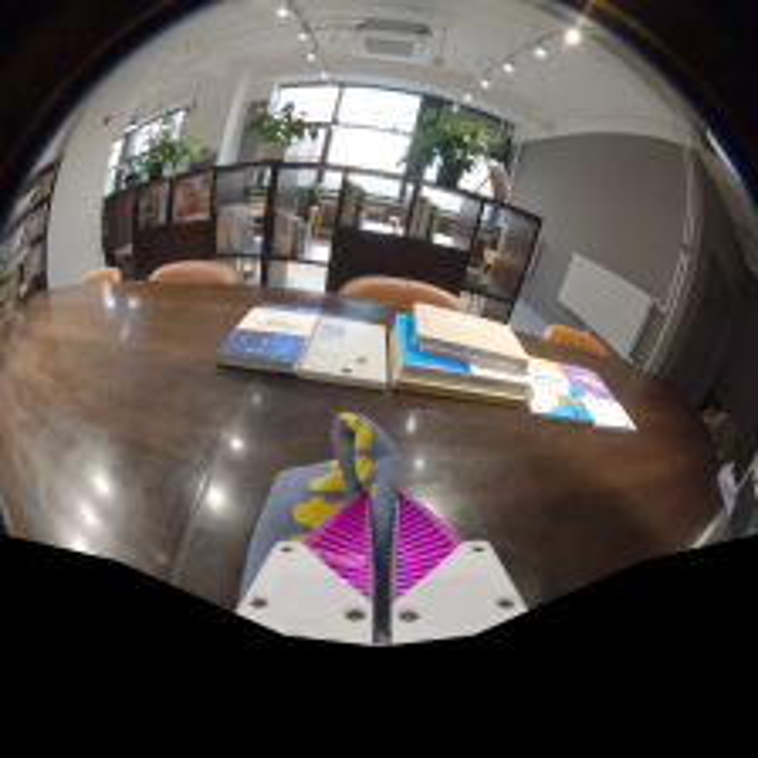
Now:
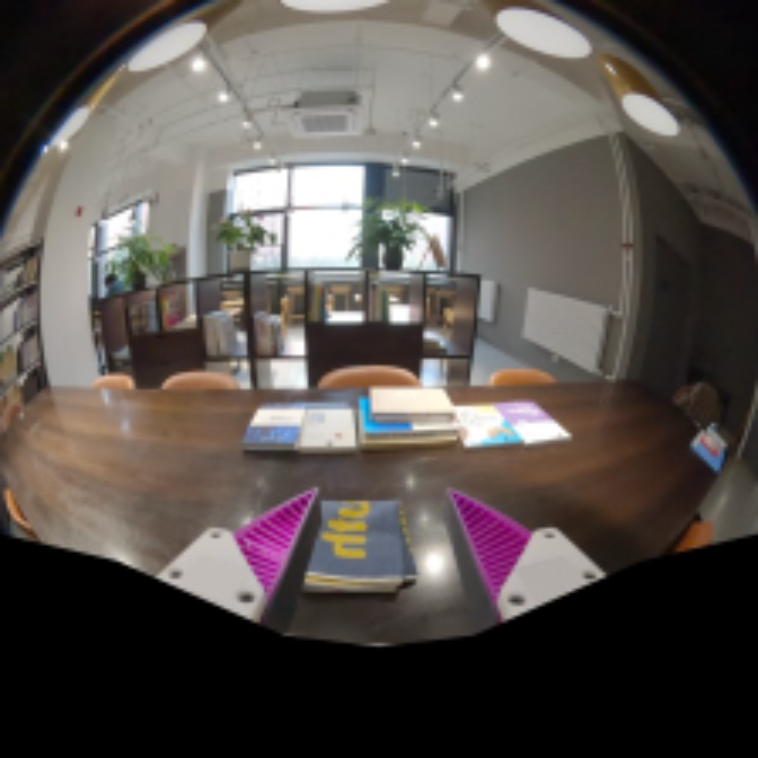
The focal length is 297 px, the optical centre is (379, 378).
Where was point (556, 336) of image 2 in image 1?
[594, 310]
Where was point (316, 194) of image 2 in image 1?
[365, 115]
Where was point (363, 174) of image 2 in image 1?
[419, 105]
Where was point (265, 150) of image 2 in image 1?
[318, 63]
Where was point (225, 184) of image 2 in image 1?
[268, 95]
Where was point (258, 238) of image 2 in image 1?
[297, 133]
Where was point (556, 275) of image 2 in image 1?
[606, 249]
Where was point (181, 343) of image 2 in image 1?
[188, 237]
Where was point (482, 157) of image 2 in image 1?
[547, 117]
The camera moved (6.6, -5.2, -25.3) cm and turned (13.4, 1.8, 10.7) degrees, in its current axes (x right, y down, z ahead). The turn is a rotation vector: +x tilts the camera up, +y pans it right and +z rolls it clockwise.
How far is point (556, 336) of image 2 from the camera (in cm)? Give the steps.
In image 1: (594, 310)
Lens distortion: too large to triangulate
Estimated depth ≈ 296.9 cm
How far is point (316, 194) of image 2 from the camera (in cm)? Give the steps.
In image 1: (365, 115)
Lens distortion: too large to triangulate
Estimated depth ≈ 500.3 cm
